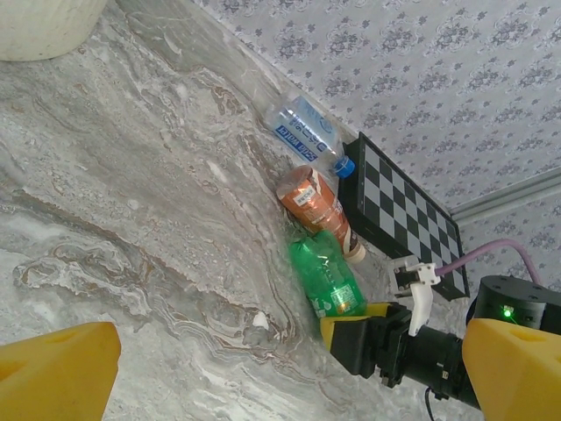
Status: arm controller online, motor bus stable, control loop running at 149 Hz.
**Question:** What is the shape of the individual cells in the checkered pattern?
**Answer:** The individual cells are square.

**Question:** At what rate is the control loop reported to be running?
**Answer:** 149 Hz

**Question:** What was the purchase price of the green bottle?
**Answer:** The purchase price of the green bottle cannot be determined from the photo.

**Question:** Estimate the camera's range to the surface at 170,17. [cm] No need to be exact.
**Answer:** Roughly 46 centimetres.

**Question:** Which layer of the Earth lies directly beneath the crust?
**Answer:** The mantle lies directly beneath the Earth's crust.

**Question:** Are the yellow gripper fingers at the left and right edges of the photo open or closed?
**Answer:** They are open.

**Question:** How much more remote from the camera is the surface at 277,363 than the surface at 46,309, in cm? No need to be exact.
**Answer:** Close to 12 centimetres.

